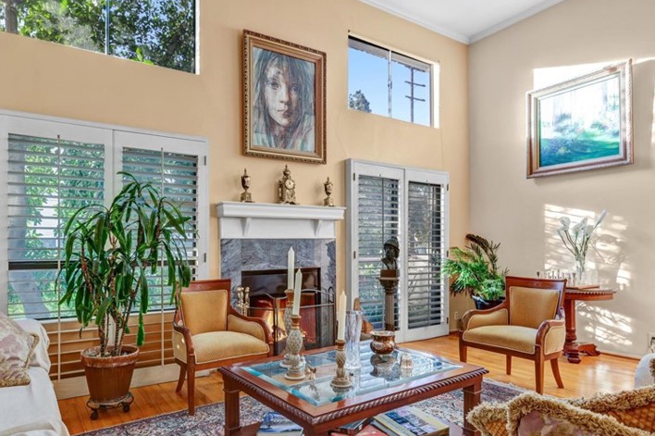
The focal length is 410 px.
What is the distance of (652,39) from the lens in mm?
4466

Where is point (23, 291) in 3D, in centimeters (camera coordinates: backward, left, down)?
(-269, 217, 52)

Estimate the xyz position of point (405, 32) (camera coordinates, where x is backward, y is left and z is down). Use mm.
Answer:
(-5376, -910, -2227)

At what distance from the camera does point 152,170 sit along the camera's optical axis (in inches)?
131

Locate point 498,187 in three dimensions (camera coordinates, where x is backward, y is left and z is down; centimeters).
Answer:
(-560, -213, -36)

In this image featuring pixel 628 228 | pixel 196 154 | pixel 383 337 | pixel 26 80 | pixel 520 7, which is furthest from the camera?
pixel 520 7

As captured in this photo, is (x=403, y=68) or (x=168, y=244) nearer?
(x=168, y=244)

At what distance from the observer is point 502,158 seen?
5.60m

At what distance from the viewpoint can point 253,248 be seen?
12.8 feet

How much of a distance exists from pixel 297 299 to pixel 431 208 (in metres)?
3.69

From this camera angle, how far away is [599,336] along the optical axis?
458 centimetres

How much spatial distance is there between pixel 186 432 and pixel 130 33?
320 cm

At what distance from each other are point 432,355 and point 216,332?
156 centimetres

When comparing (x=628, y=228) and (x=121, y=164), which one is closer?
(x=121, y=164)

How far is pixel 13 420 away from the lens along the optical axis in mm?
1459

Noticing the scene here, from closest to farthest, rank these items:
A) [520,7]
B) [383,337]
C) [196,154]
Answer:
[383,337], [196,154], [520,7]

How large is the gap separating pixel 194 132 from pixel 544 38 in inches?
166

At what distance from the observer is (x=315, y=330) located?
13.0 ft

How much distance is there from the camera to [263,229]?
3.91 metres

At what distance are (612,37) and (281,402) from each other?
5.03 m

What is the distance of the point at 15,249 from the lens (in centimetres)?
270

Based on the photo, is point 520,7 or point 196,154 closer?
point 196,154

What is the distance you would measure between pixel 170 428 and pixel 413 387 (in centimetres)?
150
